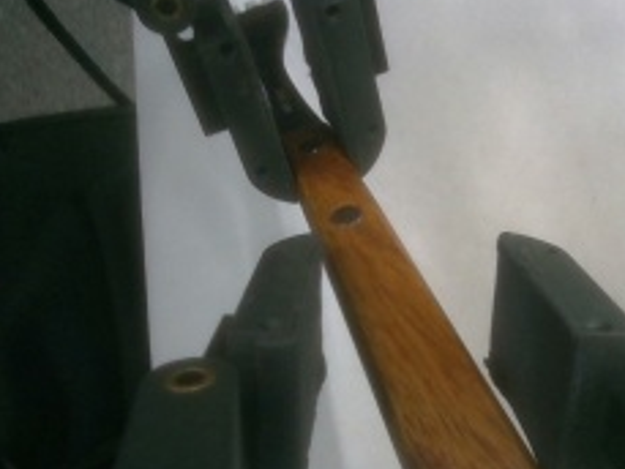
Along the viewing direction, how far away is the spot at pixel 517,47 (inches)? 8.1 inches
Camera distance of the spot at pixel 287,211 (inches)? 7.6 inches
nearer the camera? the spot at pixel 25,219 or the spot at pixel 569,290 the spot at pixel 569,290
Tell me the distance from the camera to the spot at pixel 328,170. Measure in inches. 4.9 inches
